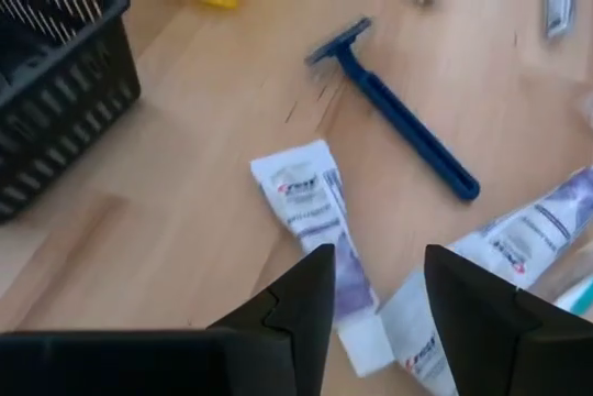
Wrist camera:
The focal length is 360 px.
<question>Does the TCP fall short of the black bin located at (67, 84) after 3 centimetres along its heading?</question>
<answer>Yes</answer>
<question>Compute the x-y correction (end-effector frame, no approach) needed to point the gripper at the blue razor located at (418, 136). Answer in a sentence.</question>
<answer>Go 2.3 centimetres to the right and 2.6 centimetres up.</answer>
<question>How far must the end effector move forward until its tips are level with the blue razor located at (418, 136)? Tell me briefly.</question>
<answer>Looks like 7.8 centimetres.</answer>
